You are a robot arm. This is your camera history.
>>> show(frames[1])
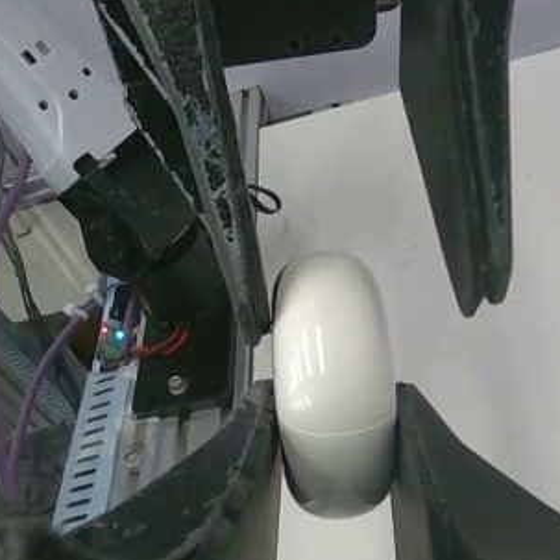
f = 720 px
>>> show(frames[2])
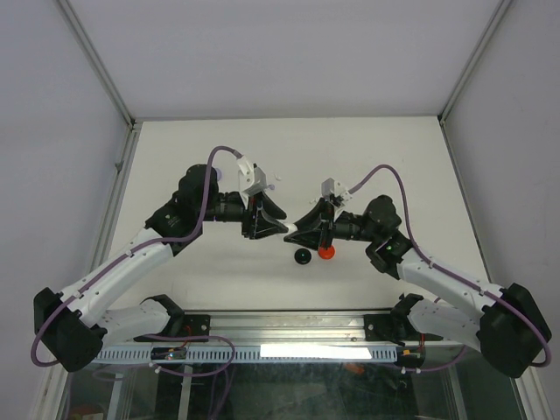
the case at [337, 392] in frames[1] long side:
0.045 m
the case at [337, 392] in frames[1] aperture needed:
0.020 m
